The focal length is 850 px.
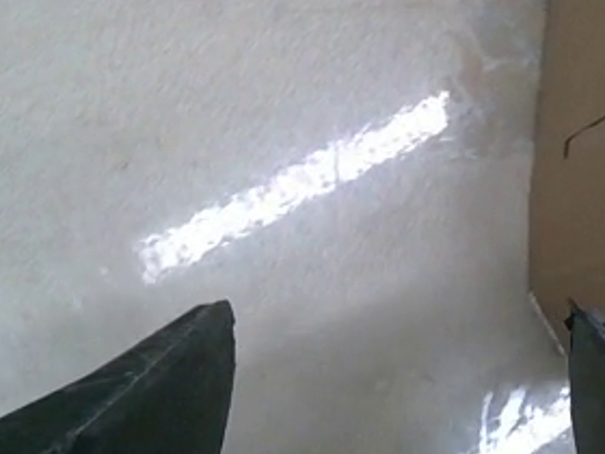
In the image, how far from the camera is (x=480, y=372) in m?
0.192

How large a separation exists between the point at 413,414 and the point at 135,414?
96mm

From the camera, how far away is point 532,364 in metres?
0.194

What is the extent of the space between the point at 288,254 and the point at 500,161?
0.056m

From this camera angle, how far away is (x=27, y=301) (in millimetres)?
183

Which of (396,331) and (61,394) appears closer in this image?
(61,394)

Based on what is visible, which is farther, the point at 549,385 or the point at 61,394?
the point at 549,385

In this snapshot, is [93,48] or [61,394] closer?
[61,394]

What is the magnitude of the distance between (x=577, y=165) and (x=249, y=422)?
0.088 meters

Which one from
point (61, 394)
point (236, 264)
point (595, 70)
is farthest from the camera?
point (236, 264)

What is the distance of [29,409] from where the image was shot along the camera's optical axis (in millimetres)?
105

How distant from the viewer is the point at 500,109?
204mm

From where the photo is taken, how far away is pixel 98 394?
10.8 centimetres

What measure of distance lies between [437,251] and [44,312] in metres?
0.085

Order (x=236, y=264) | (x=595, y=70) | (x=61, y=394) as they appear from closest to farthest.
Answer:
1. (x=61, y=394)
2. (x=595, y=70)
3. (x=236, y=264)

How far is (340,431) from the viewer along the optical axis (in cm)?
18.6

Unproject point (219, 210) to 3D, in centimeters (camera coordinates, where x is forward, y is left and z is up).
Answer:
(19.1, 1.8, 0.4)

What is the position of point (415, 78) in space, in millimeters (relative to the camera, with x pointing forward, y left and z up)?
(202, -28, 36)

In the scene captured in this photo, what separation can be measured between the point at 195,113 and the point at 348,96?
0.035m

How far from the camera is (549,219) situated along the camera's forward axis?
0.184 metres

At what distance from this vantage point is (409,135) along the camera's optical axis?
0.200 meters

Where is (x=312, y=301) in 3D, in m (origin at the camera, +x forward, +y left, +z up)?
(0.190, -0.003, -0.016)

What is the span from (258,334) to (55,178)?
54 mm
